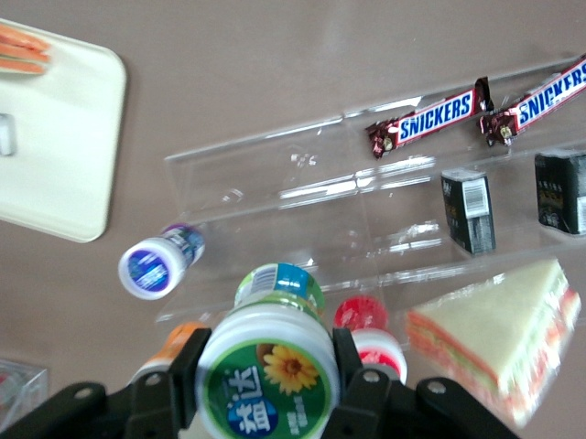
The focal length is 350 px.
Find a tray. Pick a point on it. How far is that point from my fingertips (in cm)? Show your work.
Where the fingertips would meet: at (274, 341), depth ≈ 15.5 cm
Tray: at (55, 137), depth ≈ 48.3 cm
Forward = object depth - fingertip depth = 48.3 - 15.5 = 32.8 cm
Right of the fingertips ≈ -32.5 cm
Down from the fingertips ≈ -16.8 cm
Distance = sqrt(forward^2 + right^2 + down^2) = sqrt(32.8^2 + (-32.5)^2 + (-16.8)^2) = 49.1 cm
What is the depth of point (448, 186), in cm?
34.0
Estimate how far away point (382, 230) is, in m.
0.471
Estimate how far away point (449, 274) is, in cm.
34.1
